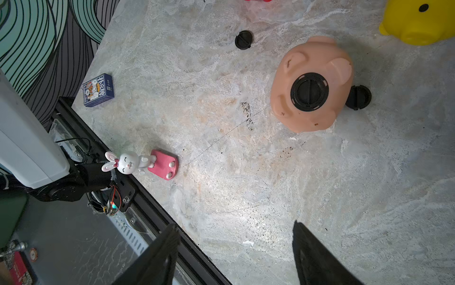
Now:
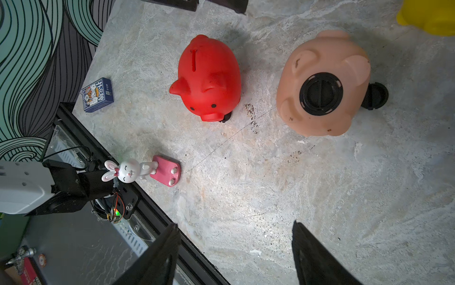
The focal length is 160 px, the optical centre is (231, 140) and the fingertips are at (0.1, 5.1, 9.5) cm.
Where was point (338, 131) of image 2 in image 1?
[324, 125]
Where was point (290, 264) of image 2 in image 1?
[281, 254]
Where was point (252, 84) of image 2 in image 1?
[248, 83]
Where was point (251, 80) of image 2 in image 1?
[247, 80]
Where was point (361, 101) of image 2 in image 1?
[345, 99]
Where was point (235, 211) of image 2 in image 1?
[230, 204]
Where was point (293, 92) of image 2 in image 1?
[285, 90]
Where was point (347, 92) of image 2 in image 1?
[332, 91]
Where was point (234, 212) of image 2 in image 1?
[229, 205]
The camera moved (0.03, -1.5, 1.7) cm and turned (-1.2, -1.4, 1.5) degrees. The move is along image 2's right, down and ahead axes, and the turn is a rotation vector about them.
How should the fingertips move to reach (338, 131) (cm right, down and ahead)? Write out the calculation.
Same point in image 1: (324, 125)
Lens distortion: small
Corrected for the turn = (324, 125) rotated by (1.2, 1.4, -1.5) degrees = (329, 119)
Disparity in y = 119 - 131 = -12 px
Pixels from centre = 119 - 140 = -21 px
Depth = (focal length × move down - pixels from centre × move ahead) / disparity = (160 × (-1.5) - (-21) × 1.7) / (-12) = (-240 - (-35.7)) / (-12) = -204.3 / (-12) = 17.0 cm
Right of the camera = (x - centre x) × depth / focal length = (338 - 231) × 17.0 / 160 = 11.4 cm
Down from the camera = (y - centre y) × depth / focal length = (131 - 140) × 17.0 / 160 = -1.0 cm
From the fingertips = (right, down, depth) - fingertips = (11.4, -1.0, 17.0) - (0.1, 5.1, 9.5) = (11.3, -6.1, 7.5) cm
Between the fingers? no
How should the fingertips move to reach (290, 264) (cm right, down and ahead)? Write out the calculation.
Same point in image 1: (281, 254)
Lens distortion: small
Corrected for the turn = (281, 254) rotated by (1.2, 1.4, -1.5) degrees = (287, 249)
Disparity in y = 249 - 264 = -15 px
Pixels from centre = 249 - 140 = 109 px
Depth = (focal length × move down - pixels from centre × move ahead) / disparity = (160 × (-1.5) - 109 × 1.7) / (-15) = (-240 - 185.3) / (-15) = -425.3 / (-15) = 28.4 cm
Right of the camera ≈ 10.5 cm
Down from the camera ≈ 20.5 cm
From the fingertips = (right, down, depth) - fingertips = (10.5, 20.5, 28.4) - (0.1, 5.1, 9.5) = (10.4, 15.4, 18.9) cm
Between the fingers? no
